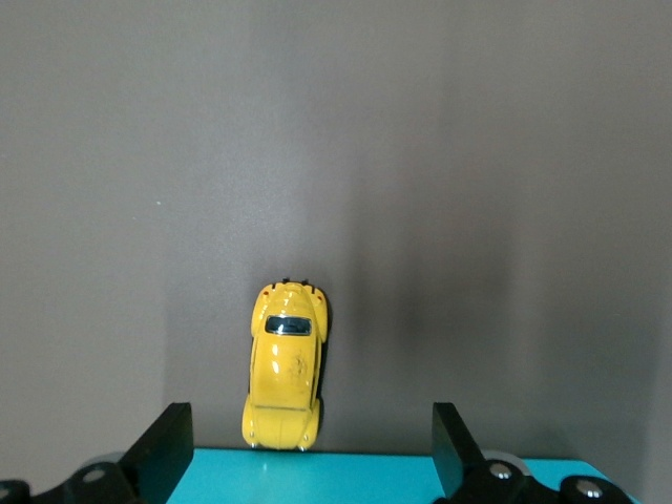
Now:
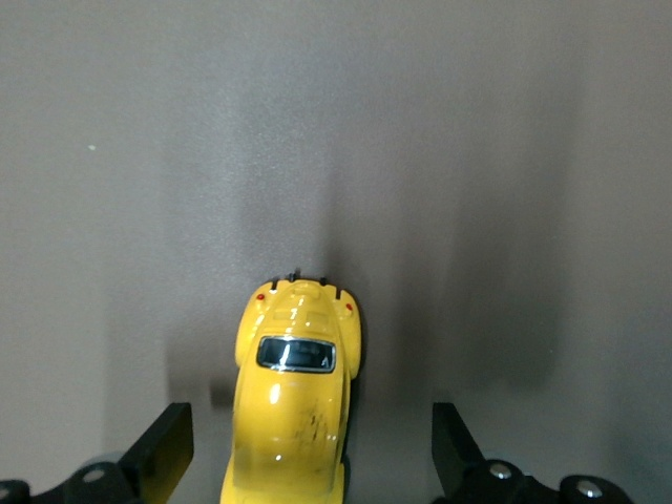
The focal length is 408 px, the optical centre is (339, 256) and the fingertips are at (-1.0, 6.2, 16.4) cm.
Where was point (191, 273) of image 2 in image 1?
[221, 280]
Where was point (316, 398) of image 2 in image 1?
[300, 349]
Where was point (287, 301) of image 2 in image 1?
[281, 295]
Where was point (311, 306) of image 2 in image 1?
[296, 297]
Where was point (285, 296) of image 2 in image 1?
[280, 292]
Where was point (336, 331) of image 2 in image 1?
[311, 312]
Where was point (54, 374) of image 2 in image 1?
[131, 347]
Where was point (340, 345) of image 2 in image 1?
[314, 321]
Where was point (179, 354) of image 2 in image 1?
[214, 331]
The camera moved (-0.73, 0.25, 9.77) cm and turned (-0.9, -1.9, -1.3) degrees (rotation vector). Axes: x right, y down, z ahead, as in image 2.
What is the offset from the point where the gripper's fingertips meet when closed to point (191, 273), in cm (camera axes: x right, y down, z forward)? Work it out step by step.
Match in image 1: (221, 280)
Lens distortion: small
Corrected for the turn = (221, 280) rotated by (0.9, 1.9, 1.3) degrees = (235, 271)
Parallax in x = 235 - 191 = 44 px
Pixels from centre = 235 - 339 = -104 px
Depth = (focal length * move right - pixels from centre * move ahead) / parallax = (408 * (-0.73) - (-104) * 9.77) / 44 = (-297.84 - (-1016.08)) / 44 = 718.24 / 44 = 16.3 cm
Right of the camera = (x - centre x) * depth / focal length = (191 - 339) * 16.3 / 408 = -5.9 cm
Down from the camera = (y - centre y) * depth / focal length = (273 - 256) * 16.3 / 408 = 0.7 cm
Offset = (right, down, depth) - fingertips = (-5.9, 0.7, 16.3) - (-1.0, 6.2, 16.4) = (-4.9, -5.5, -0.1) cm
Between the fingers? no
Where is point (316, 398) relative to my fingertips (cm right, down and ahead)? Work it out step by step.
Match in image 1: (300, 349)
Lens distortion: small
Corrected for the turn = (300, 349) rotated by (0.9, 1.9, 1.3) degrees = (312, 341)
Parallax in y = 341 - 398 = -57 px
Pixels from centre = 341 - 256 = 85 px
Depth = (focal length * move down - pixels from centre * move ahead) / parallax = (408 * 0.25 - 85 * 9.77) / (-57) = (102 - 830.45) / (-57) = -728.45 / (-57) = 12.8 cm
Right of the camera = (x - centre x) * depth / focal length = (316 - 339) * 12.8 / 408 = -0.7 cm
Down from the camera = (y - centre y) * depth / focal length = (398 - 256) * 12.8 / 408 = 4.5 cm
Offset = (right, down, depth) - fingertips = (-0.7, 4.5, 12.8) - (-1.0, 6.2, 16.4) = (0.3, -1.7, -3.6) cm
Between the fingers? no
